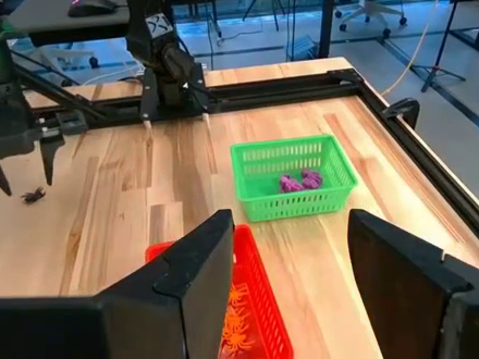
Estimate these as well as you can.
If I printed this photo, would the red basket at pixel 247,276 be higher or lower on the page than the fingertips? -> lower
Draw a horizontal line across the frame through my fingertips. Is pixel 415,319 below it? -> yes
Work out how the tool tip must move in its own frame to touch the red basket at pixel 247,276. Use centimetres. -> left: 2.8 cm; down: 20.0 cm; forward: 22.5 cm
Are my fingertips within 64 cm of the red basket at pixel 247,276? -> yes
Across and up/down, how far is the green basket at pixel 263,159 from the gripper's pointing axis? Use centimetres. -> left: 1.0 cm; down: 12.3 cm
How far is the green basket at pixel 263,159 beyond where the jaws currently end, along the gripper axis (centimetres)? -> roughly 39.3 cm
